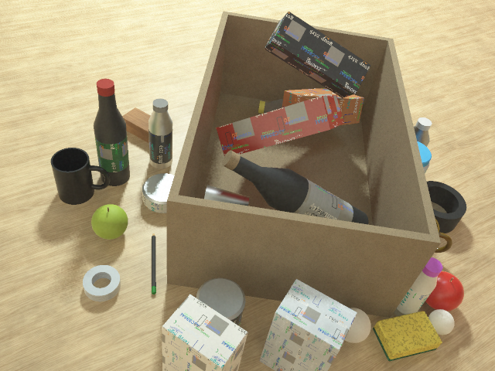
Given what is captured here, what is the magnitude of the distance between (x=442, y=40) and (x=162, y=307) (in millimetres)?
1334

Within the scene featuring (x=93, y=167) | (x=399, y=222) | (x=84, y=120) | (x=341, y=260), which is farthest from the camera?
(x=84, y=120)

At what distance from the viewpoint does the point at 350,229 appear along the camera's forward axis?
68.8 cm

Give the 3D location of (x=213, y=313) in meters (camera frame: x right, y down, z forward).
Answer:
(-0.045, 0.172, 0.641)

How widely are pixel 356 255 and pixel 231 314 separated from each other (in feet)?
0.688

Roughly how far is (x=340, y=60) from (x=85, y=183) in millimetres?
560

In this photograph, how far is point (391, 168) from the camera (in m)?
0.925

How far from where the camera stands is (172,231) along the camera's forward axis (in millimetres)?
733

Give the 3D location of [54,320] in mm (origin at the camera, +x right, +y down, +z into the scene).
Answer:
(-311, 218, 769)

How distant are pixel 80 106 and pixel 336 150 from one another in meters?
0.624

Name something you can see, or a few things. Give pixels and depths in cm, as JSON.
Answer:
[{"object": "bottle", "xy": [160, 135], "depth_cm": 96.7}]

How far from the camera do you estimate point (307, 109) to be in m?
0.829

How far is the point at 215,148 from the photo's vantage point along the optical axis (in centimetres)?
109.8

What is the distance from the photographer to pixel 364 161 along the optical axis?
1129mm

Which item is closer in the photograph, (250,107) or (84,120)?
(84,120)

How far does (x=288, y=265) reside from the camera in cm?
76.6

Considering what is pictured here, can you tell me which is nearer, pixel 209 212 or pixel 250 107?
pixel 209 212

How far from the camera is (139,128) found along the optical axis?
1073 millimetres
